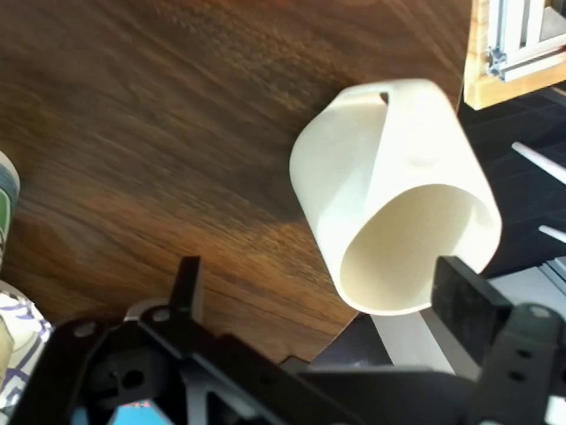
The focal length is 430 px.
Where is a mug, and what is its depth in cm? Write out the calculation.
Pixel: (347, 159)
Edges: (311, 230), (477, 159)
Apparent size = √((477 − 311)² + (230 − 159)²) = 181 px
True size ≈ 7.8 cm
Distance = focal length × true size ÷ apparent size = 430 × 7.8 ÷ 181 = 18.5 cm
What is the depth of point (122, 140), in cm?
25.4
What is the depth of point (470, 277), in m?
0.138
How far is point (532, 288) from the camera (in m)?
2.061
